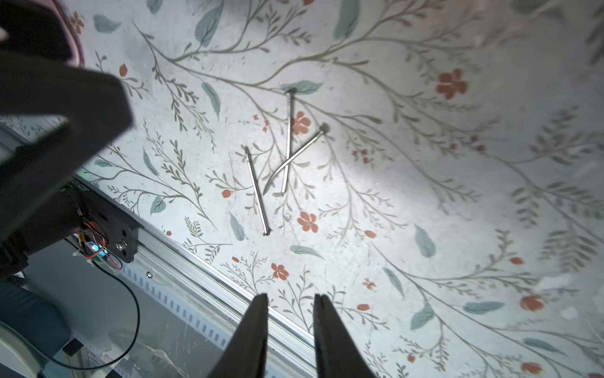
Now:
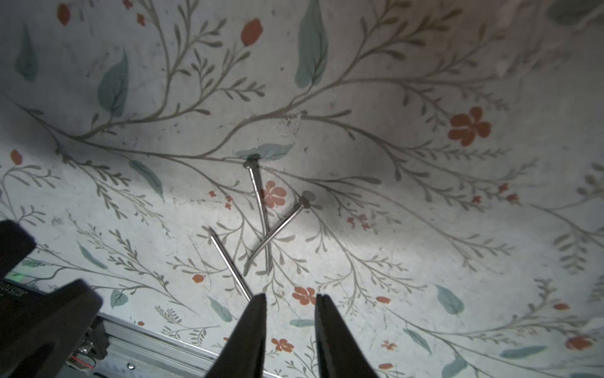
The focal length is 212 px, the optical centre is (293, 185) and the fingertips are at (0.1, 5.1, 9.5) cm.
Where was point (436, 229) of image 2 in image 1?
[420, 170]
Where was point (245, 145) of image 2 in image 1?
[288, 79]
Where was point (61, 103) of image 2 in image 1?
[168, 32]
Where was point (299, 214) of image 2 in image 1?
[316, 143]
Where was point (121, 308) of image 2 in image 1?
[158, 215]
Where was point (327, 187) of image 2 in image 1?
[342, 122]
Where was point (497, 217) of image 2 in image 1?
[468, 165]
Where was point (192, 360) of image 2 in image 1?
[200, 278]
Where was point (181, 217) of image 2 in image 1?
[228, 134]
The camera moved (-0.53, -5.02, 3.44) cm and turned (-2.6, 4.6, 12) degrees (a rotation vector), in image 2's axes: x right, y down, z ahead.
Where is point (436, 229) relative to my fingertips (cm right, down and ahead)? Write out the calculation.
Same point in image 1: (420, 170)
Lens distortion: small
Without the rotation = (420, 170) rotated by (2.6, -4.6, -12) degrees = (392, 138)
Parallax in y = 138 − 229 = -91 px
Pixels from centre = 138 − 185 = -47 px
Depth = (focal length × move down − pixels from centre × move ahead) / parallax = (212 × (-5.02) − (-47) × 3.44) / (-91) = (-1064.24 − (-161.68)) / (-91) = -902.56 / (-91) = 9.9 cm
Right of the camera = (x − centre x) × depth / focal length = (436 − 293) × 9.9 / 212 = 6.7 cm
Down from the camera = (y − centre y) × depth / focal length = (229 − 185) × 9.9 / 212 = 2.1 cm
From the fingertips = (right, down, depth) − fingertips = (6.7, 2.1, 9.9) − (0.1, 5.1, 9.5) = (6.6, -3.0, 0.4) cm
Between the fingers? no
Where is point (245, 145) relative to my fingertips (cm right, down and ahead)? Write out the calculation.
Same point in image 1: (288, 79)
Lens distortion: small, but non-square pixels can throw off triangulation
Depth ≈ 10.1 cm
Right of the camera = (x − centre x) × depth / focal length = (245 − 293) × 10.1 / 212 = -2.3 cm
Down from the camera = (y − centre y) × depth / focal length = (145 − 185) × 10.1 / 212 = -1.9 cm
From the fingertips = (right, down, depth) − fingertips = (-2.3, -1.9, 10.1) − (0.1, 5.1, 9.5) = (-2.4, -7.0, 0.6) cm
Between the fingers? no
